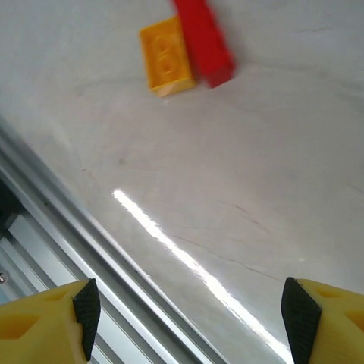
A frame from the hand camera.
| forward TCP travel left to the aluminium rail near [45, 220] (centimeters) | 16 |
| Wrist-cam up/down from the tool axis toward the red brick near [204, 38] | up |
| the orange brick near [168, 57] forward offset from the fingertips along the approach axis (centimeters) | 16 |
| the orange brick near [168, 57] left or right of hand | left |
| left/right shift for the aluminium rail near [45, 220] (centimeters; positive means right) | -13 |
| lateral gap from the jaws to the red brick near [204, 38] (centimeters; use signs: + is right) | +1 |
